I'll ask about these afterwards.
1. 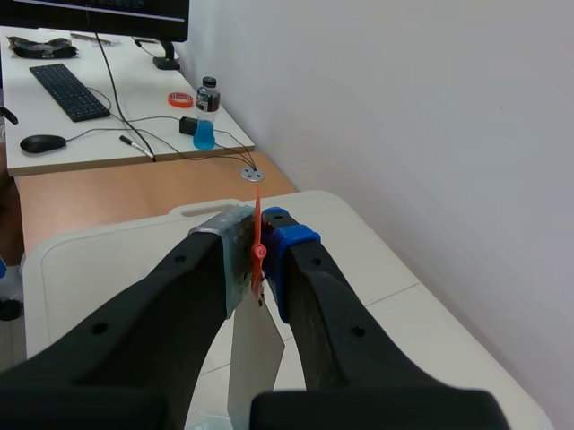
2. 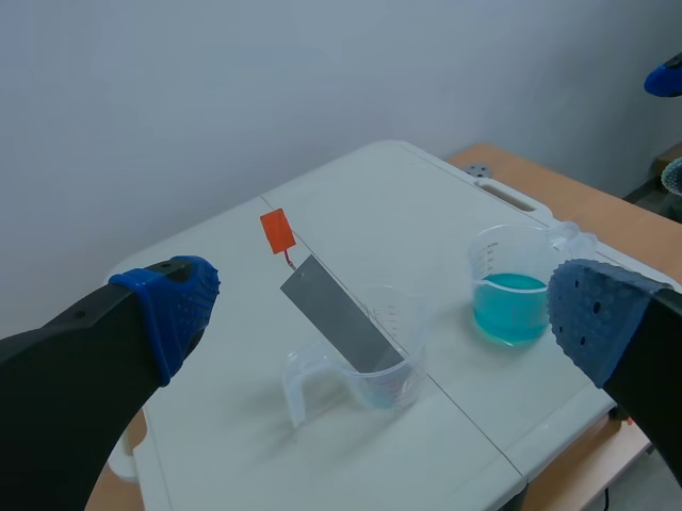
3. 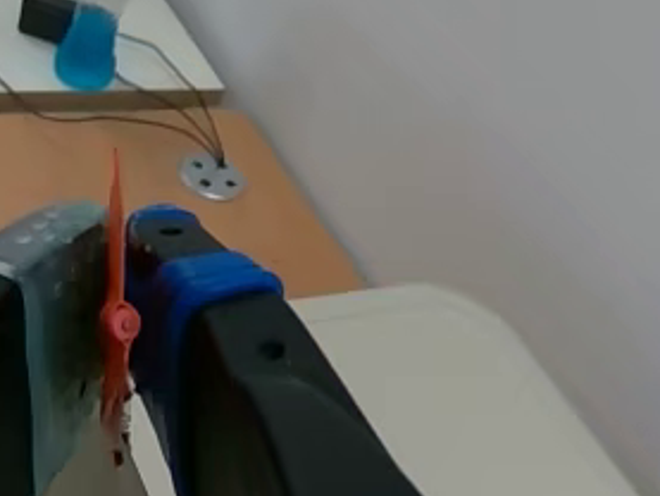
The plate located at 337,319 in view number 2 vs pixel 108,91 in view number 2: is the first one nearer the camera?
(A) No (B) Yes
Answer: (B)
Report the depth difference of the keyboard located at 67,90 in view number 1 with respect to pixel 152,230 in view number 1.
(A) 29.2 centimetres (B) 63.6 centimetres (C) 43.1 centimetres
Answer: (B)
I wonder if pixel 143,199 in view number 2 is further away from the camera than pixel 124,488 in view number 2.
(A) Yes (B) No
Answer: (A)
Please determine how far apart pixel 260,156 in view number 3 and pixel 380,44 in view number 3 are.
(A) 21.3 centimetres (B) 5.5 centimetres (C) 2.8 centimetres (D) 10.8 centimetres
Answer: (A)
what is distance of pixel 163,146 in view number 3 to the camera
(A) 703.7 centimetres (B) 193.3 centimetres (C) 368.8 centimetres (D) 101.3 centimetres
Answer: (D)
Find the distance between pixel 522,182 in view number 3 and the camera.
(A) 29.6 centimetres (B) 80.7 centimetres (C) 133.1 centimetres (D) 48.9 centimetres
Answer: (B)
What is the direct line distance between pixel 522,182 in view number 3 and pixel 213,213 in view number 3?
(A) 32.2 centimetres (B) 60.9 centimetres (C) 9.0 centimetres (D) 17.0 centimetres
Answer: (A)
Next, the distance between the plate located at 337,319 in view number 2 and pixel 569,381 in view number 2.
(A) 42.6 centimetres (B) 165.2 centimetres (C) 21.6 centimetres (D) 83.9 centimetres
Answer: (C)
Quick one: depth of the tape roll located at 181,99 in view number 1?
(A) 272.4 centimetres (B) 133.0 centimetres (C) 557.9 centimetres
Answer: (B)
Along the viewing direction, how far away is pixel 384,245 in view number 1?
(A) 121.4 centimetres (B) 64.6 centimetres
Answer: (B)
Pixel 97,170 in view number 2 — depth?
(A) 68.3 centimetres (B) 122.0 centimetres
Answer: (A)
